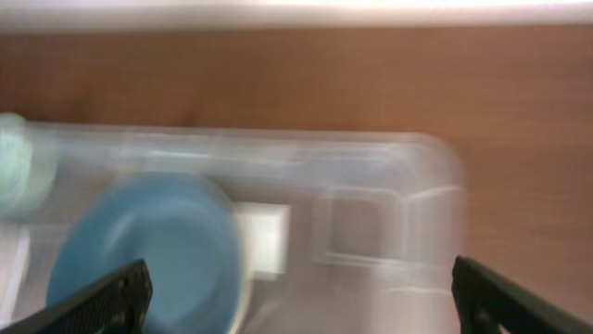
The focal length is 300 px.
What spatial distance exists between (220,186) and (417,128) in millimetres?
239

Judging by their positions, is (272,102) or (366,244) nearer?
(366,244)

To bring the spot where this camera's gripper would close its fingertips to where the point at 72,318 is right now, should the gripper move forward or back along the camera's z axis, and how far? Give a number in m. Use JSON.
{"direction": "back", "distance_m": 0.030}

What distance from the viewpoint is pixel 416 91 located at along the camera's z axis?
34.2 centimetres

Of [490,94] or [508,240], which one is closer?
[508,240]

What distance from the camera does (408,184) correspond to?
0.320 m

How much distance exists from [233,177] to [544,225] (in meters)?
0.325

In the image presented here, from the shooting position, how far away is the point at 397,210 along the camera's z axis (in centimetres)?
31.6

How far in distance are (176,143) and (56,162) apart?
0.203 metres

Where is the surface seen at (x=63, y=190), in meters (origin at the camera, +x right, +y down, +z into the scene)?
(-0.333, 0.036, 0.430)

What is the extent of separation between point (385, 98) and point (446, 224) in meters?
0.152

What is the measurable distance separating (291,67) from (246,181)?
0.519ft

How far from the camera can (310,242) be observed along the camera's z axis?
32.8 cm

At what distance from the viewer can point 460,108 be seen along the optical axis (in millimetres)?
326

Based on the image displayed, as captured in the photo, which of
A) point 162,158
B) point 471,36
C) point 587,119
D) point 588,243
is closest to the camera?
point 588,243

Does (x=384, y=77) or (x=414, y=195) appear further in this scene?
(x=384, y=77)

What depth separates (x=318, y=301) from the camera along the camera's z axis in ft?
1.024

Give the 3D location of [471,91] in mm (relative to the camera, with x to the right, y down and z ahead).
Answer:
(194, -81, 327)

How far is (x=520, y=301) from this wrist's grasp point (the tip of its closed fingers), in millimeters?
58

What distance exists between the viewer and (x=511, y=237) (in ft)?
0.935

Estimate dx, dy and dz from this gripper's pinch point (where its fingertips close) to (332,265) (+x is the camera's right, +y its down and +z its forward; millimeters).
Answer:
(41, 71, 222)

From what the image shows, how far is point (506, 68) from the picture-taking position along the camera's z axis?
32.4 centimetres

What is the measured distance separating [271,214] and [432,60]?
0.257 m

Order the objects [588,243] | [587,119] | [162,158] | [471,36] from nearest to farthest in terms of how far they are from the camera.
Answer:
[588,243], [587,119], [471,36], [162,158]

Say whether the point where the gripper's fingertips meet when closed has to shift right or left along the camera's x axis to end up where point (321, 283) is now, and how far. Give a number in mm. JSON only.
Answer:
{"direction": "right", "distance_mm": 30}

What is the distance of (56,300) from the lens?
31.5 centimetres

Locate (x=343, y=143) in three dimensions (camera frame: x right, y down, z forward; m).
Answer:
(0.057, -0.026, 0.348)
